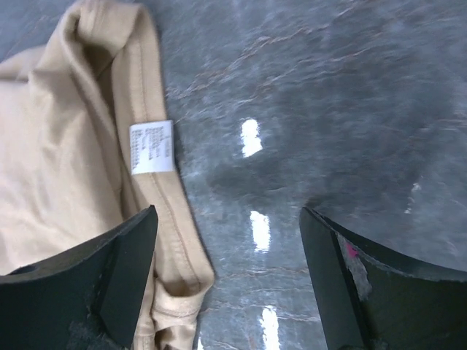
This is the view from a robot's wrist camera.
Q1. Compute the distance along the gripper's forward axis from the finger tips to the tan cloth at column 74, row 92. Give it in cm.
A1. Around 5.3 centimeters forward.

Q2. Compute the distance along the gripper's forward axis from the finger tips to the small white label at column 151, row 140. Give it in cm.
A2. Around 4.7 centimeters forward.

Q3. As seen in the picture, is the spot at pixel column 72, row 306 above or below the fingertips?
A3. The spot at pixel column 72, row 306 appears below the fingertips in the picture.

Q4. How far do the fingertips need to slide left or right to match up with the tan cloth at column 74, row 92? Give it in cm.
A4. Estimate: 8.3 centimeters to the left.

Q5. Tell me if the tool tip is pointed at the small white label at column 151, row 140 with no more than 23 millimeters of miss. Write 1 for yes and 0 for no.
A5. 0

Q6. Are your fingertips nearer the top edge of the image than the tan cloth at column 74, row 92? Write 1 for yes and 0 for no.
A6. 0.

